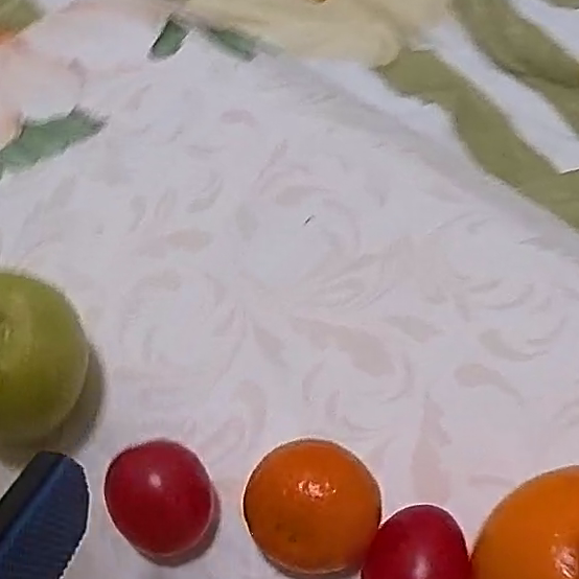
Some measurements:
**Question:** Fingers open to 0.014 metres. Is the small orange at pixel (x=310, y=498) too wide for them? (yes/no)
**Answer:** yes

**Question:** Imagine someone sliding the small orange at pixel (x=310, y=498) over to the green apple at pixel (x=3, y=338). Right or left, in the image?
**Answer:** left

